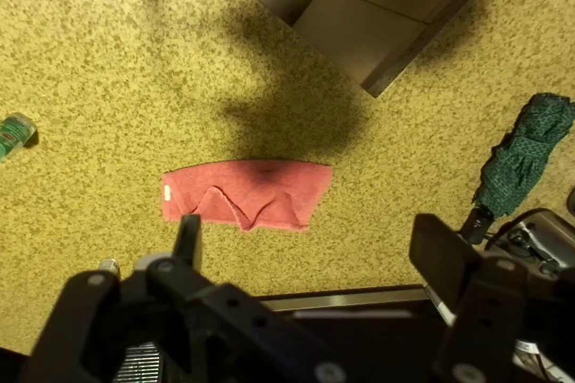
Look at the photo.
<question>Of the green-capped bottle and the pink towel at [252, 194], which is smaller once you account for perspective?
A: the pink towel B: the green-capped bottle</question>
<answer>B</answer>
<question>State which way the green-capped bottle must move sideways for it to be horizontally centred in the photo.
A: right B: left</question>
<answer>A</answer>
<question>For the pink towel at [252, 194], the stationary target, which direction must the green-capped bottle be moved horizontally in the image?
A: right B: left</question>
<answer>A</answer>
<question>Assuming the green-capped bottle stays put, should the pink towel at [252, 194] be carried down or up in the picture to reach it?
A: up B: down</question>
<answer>A</answer>
